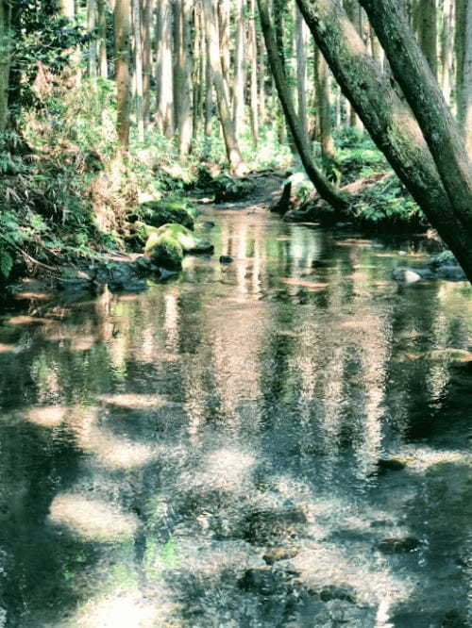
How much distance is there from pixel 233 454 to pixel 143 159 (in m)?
15.5

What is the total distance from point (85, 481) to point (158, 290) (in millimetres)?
7183

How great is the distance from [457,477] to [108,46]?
43497 millimetres

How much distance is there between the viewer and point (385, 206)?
1977cm

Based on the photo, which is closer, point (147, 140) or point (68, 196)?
point (68, 196)

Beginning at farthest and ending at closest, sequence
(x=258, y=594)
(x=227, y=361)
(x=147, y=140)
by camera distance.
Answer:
1. (x=147, y=140)
2. (x=227, y=361)
3. (x=258, y=594)

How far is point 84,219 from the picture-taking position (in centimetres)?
1360

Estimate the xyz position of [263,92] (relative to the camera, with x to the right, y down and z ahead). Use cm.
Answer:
(206, -1641, 5797)

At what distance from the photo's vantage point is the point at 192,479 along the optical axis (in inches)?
205

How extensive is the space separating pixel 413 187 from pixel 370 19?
1.46m

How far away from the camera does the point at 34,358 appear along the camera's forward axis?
8250 mm

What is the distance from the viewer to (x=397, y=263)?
14.5m

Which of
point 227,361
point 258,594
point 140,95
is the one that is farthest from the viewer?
point 140,95

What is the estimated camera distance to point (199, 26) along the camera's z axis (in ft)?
144

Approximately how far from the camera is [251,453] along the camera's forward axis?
568 centimetres

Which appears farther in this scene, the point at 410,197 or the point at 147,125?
the point at 147,125

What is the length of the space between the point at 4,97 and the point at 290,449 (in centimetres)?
932

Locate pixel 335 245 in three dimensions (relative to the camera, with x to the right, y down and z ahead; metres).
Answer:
(2.17, -1.49, 17.05)

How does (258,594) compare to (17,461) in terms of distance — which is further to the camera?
(17,461)

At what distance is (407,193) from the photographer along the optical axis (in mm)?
19516

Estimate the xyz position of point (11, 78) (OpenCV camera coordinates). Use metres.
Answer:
(-4.22, -4.43, 14.72)

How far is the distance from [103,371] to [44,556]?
372cm

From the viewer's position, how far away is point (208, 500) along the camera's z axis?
488cm
